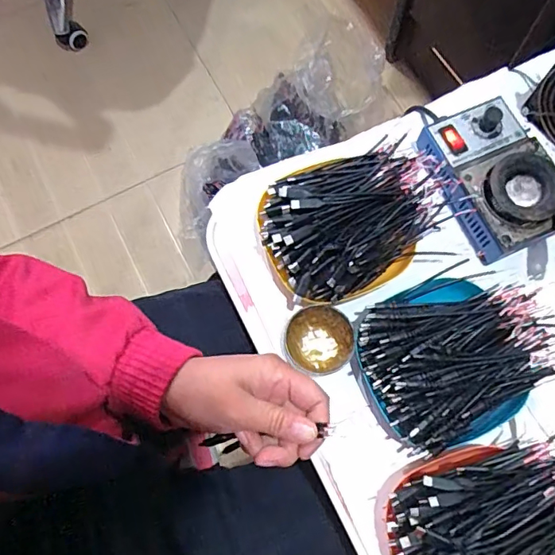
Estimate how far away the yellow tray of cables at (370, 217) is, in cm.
47.6
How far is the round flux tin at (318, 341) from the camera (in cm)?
46.3
